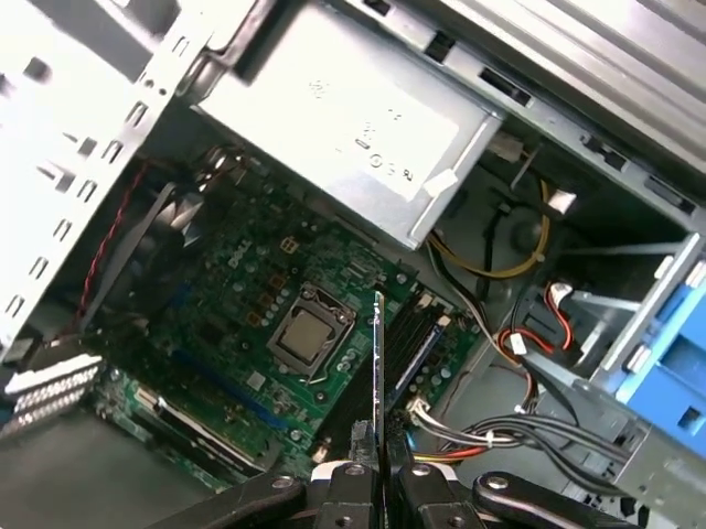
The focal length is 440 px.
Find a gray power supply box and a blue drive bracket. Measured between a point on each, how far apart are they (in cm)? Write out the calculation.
Gray power supply box: pixel (332, 110), depth ≈ 21.6 cm
Blue drive bracket: pixel (678, 364), depth ≈ 20.3 cm
Difference across the image ≈ 20.4 cm
Depth difference = 21.6 - 20.3 = 1.3 cm
Distance = √(difference across the image² + depth difference²) = √(20.4² + 1.3²) = 20.4 cm
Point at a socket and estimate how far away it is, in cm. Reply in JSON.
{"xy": [303, 335], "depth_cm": 35.6}
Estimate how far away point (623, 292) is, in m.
0.242
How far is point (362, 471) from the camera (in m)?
0.108
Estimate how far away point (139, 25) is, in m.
0.358
